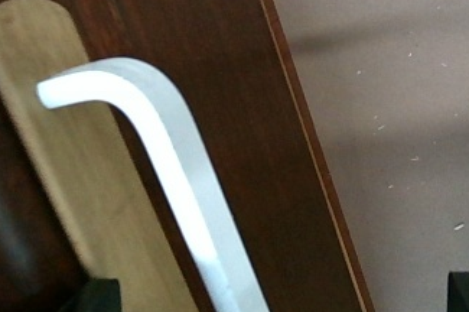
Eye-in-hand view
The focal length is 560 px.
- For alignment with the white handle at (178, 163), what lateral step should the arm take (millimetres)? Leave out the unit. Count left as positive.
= 23
